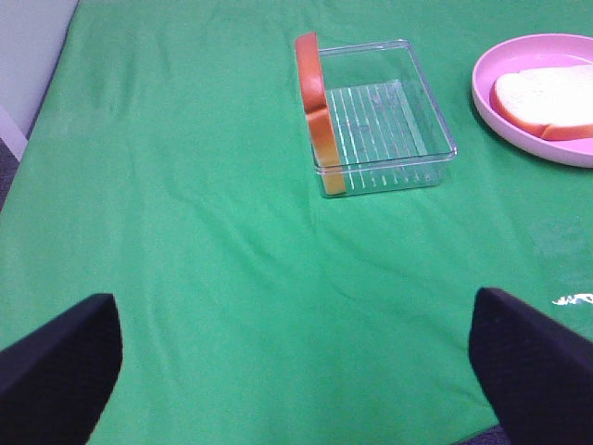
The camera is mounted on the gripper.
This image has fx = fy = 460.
From the viewpoint of this photo, point 456,220 is 43.3 cm away.
Out of point 517,89 and point 293,340, the one further from the camera is point 517,89.
The distance of point 456,220 from point 517,89 is about 18.2 cm.
